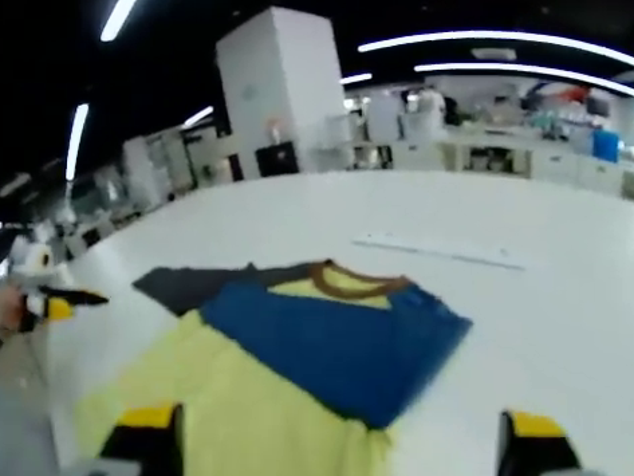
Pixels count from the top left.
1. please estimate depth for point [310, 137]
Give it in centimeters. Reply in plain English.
From the lens, point [310, 137] is about 286.2 cm away.
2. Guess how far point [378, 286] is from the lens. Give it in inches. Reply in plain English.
The estimated depth of point [378, 286] from the camera is 13.6 in.
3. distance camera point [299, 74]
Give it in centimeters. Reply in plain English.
Point [299, 74] has a depth from the camera of 263.6 cm.
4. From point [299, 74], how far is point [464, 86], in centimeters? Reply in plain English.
distance from point [299, 74] to point [464, 86] is roughly 423.0 cm
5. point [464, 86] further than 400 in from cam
No.
